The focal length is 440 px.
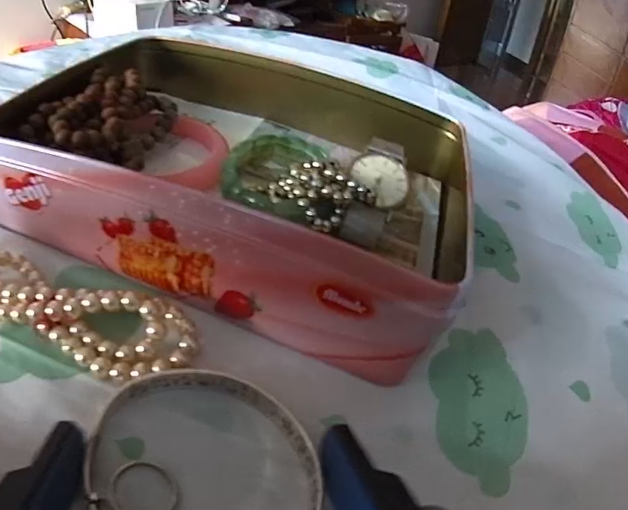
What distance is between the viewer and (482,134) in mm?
329

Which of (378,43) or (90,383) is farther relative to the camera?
(378,43)

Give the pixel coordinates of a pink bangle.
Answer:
(210, 142)

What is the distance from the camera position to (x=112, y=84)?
0.188m

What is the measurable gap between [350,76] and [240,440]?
1.043 ft

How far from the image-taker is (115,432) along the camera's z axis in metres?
0.106

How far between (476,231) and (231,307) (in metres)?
0.148

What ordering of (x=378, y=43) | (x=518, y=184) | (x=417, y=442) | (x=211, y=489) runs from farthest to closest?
(x=378, y=43), (x=518, y=184), (x=417, y=442), (x=211, y=489)

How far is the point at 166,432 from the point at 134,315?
1.61 inches

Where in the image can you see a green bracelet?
(255, 154)

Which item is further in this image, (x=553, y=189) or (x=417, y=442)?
(x=553, y=189)

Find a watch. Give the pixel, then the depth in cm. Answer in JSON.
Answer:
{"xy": [380, 180], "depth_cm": 20.1}

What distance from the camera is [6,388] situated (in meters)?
0.104

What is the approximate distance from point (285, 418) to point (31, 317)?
8.7 cm

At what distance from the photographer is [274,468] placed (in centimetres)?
11.1

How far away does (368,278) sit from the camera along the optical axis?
119 millimetres

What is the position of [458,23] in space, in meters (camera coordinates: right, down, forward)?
(1.207, -1.775, 2.894)

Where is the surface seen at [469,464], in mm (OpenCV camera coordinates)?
(55, 64, 125)

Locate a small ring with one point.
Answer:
[171,498]

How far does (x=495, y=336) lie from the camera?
0.562 feet

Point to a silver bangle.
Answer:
(213,379)

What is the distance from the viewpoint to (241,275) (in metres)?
0.131
